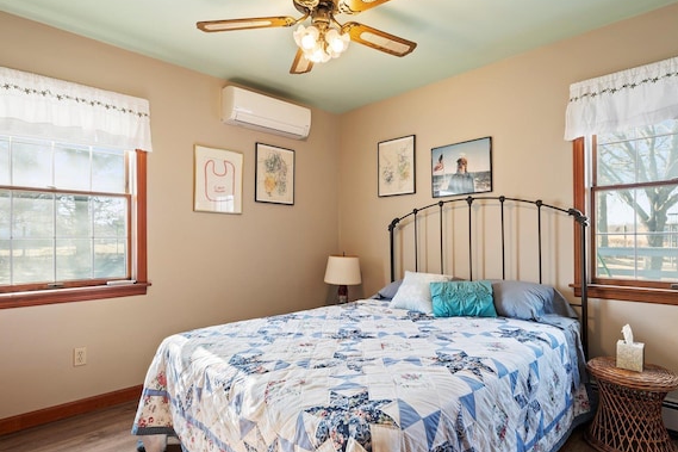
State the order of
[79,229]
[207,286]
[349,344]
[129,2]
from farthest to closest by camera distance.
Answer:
[207,286] > [79,229] > [129,2] > [349,344]

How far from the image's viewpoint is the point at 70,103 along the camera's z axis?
2.59m

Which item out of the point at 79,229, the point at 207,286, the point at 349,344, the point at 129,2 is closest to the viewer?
the point at 349,344

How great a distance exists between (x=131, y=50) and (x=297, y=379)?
8.99 feet

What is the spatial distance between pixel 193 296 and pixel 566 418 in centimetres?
275

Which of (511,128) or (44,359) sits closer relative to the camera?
(44,359)

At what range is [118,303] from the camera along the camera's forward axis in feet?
9.18

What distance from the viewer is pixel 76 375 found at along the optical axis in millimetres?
2617

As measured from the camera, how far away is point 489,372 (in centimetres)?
157

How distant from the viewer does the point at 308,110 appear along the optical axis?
3.78 m

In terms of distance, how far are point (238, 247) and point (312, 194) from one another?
1020 millimetres

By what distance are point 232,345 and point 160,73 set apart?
2.28m

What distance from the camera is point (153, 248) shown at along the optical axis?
2.96 meters

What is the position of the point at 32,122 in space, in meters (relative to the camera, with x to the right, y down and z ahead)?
(-1.93, -0.65, 2.45)

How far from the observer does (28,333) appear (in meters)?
2.45

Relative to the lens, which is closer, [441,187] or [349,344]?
[349,344]

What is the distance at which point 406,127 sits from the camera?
3.67 meters

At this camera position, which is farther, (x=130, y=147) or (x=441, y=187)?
(x=441, y=187)

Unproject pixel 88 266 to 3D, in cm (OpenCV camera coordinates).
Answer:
(-180, 29, 276)

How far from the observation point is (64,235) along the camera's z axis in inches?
105

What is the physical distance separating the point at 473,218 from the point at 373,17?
171cm

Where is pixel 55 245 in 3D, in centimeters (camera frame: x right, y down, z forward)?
(-194, 13, 263)

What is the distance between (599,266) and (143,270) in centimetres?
328
